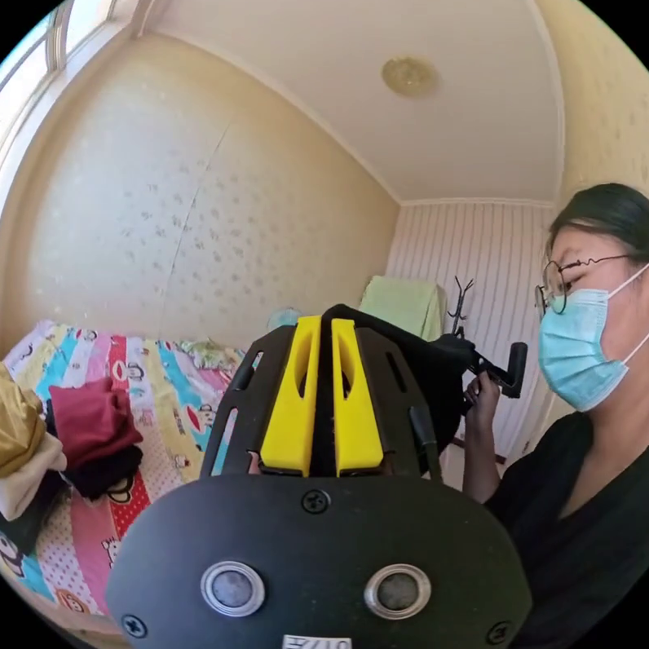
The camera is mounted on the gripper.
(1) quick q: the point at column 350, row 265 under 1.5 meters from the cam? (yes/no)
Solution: No.
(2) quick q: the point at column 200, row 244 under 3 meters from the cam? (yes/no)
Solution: Yes.
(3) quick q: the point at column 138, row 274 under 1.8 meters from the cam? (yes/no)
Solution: Yes.
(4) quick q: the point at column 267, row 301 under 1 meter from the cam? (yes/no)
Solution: No.
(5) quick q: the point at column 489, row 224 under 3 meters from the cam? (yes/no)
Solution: Yes.
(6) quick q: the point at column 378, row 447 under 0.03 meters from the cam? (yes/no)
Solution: No.
